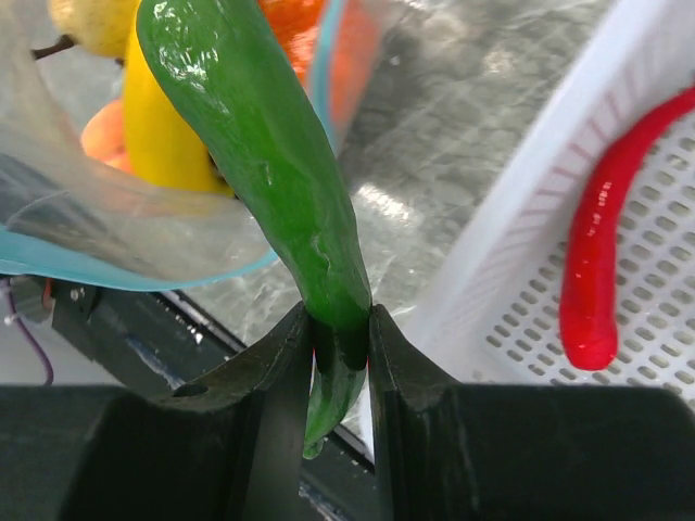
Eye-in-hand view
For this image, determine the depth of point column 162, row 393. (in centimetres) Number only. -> 42.0
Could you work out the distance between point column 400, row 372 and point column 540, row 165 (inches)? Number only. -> 4.2
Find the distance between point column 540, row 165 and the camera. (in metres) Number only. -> 0.155
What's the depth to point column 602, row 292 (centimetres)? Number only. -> 22.4
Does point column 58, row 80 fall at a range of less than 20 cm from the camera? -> no
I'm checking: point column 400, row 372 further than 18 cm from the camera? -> no
